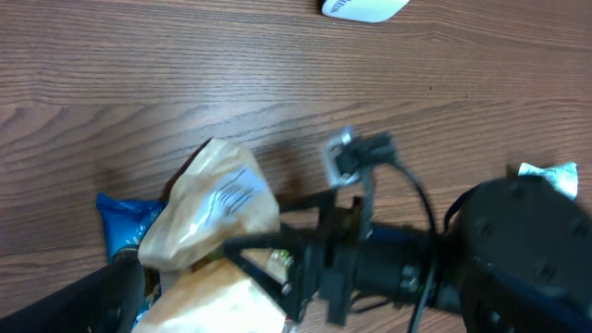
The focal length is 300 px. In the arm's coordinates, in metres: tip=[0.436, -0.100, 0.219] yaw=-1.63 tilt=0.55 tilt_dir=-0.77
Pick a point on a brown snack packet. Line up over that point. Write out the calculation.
Brown snack packet: pixel (223, 203)
Where the gripper would land: (220, 197)
Offset right in the picture ≈ 0.001 m
Offset up in the picture ≈ -0.006 m
Picture right, in the arm's axes = (cos(yaw), sin(yaw)) = (cos(-1.63), sin(-1.63)) = (-0.059, -0.998)
Picture up, in the arm's axes = (-sin(yaw), cos(yaw)) = (0.998, -0.059)
Move = offset right × picture right + offset up × picture up = 0.001 × (-0.059, -0.998) + (-0.006) × (0.998, -0.059) = (-0.006, -0.001) m
New position = tip + move = (0.436, -0.100) + (-0.006, -0.001) = (0.430, -0.101) m
Length of the move = √((-0.006)² + (-0.001)²) = 0.006 m
Lined up already (within 0.02 m)? 0.006 < 0.02, so yes
